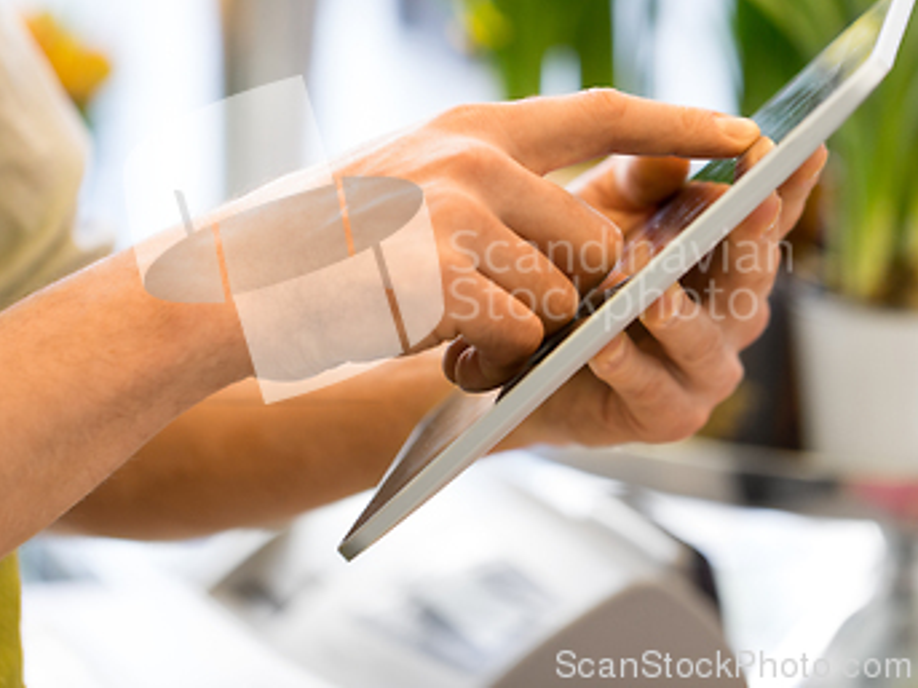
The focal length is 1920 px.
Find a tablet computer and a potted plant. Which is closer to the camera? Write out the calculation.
Tablet computer: pixel (651, 269), depth ≈ 58.6 cm
Potted plant: pixel (892, 153), depth ≈ 121.2 cm
Depths: 58.6 < 121.2
Closer: tablet computer
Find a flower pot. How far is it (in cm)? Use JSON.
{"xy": [897, 384], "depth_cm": 117.4}
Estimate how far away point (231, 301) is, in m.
0.609
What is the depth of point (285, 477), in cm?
82.8
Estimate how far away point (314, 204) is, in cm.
61.0
